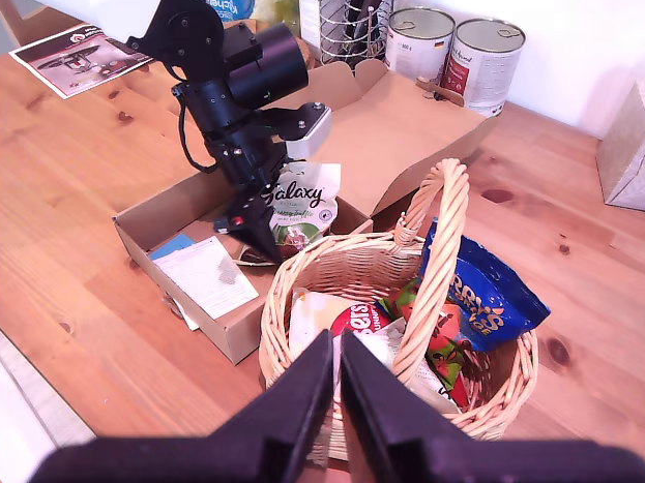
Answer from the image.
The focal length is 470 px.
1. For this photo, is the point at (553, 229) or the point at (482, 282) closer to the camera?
the point at (482, 282)
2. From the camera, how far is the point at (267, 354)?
369 mm
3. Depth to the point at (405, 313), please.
423 mm
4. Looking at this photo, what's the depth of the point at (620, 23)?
624 mm
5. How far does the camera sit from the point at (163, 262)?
545 mm
